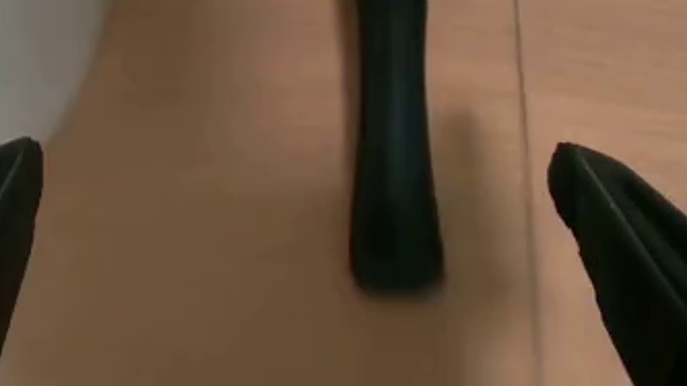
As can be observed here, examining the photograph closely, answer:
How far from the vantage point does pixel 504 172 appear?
0.594 ft

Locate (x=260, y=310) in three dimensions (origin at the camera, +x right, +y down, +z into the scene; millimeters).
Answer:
(-20, 27, 156)

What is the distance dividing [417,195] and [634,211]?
0.063m

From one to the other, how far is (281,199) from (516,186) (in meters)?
0.061

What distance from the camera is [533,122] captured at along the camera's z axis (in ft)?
0.620

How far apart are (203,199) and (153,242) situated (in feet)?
0.054

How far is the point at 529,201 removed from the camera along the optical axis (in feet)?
0.586

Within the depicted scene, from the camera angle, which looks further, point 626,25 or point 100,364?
point 626,25

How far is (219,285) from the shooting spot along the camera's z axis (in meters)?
0.156

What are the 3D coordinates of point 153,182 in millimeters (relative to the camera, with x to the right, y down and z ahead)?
(-48, -2, 164)

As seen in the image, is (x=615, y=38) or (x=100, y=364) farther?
(x=615, y=38)

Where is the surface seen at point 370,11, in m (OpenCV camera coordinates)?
(0.007, -0.049, 0.185)

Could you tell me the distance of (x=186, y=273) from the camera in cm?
15.6

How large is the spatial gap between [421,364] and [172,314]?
0.058 metres

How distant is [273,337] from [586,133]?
101 millimetres

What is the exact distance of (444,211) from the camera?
17.4cm

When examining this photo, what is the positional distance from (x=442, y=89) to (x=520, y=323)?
66mm

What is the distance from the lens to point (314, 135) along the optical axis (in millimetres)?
178

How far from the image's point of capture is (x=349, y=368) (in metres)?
0.154

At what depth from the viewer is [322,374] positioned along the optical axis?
152 millimetres
